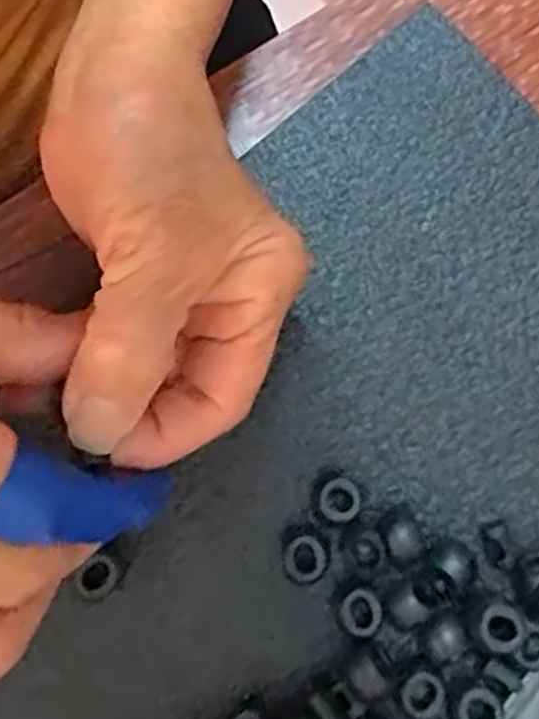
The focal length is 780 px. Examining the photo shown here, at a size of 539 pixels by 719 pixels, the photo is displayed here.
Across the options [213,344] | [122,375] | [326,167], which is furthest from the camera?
[326,167]

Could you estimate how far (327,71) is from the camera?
0.303 meters

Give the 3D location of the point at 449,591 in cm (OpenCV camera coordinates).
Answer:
(5.9, 7.1, 27.8)

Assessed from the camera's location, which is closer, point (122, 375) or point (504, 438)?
point (122, 375)

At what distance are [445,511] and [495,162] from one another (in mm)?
129

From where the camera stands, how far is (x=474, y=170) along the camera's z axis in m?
0.294

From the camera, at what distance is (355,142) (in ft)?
0.959

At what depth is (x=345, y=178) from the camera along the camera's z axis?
0.293 m

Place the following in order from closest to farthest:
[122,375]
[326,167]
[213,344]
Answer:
[122,375] → [213,344] → [326,167]

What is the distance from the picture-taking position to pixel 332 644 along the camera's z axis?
11.36 inches

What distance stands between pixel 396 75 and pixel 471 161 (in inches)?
1.78

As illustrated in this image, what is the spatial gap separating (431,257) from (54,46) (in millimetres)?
179

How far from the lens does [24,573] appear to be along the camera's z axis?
0.690ft

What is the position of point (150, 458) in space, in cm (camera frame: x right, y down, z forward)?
(-3.2, 2.5, 22.9)

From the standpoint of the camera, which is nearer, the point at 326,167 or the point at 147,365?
the point at 147,365

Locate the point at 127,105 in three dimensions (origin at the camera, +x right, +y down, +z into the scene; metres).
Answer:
(-0.039, -0.069, 0.204)

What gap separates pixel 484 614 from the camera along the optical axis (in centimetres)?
27.3

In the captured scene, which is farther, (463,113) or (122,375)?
(463,113)

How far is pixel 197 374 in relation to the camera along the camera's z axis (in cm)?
22.9

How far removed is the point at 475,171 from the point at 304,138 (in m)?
0.068

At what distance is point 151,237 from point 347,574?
0.145 metres

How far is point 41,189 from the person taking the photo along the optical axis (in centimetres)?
29.4

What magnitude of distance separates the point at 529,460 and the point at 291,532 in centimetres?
8.8
